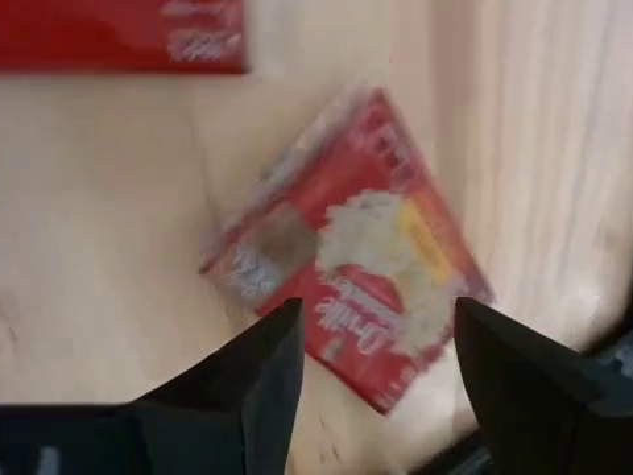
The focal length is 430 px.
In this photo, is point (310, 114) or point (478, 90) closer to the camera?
point (310, 114)

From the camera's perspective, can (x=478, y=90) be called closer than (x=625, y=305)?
Yes

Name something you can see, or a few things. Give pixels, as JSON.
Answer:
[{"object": "flat red popcorn packet", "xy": [350, 247]}]

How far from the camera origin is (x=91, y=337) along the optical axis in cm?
14.9

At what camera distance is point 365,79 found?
0.174 m

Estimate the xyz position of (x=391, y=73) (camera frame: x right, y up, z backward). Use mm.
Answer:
(32, 70, -180)

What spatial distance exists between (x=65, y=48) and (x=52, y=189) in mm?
40

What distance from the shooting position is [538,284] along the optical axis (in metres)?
0.299

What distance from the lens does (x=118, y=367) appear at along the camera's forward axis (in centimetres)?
15.7

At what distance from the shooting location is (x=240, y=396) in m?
0.060

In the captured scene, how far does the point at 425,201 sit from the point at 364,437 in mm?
153

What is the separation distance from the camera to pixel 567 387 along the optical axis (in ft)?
0.196

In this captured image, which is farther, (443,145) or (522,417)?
(443,145)

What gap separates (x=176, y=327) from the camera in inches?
6.46

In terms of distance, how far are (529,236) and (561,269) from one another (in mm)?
65

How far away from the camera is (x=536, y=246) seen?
0.918 feet

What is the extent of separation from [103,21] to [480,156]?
0.595ft

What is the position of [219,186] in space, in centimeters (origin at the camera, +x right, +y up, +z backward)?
(-3.4, 1.8, -15.4)
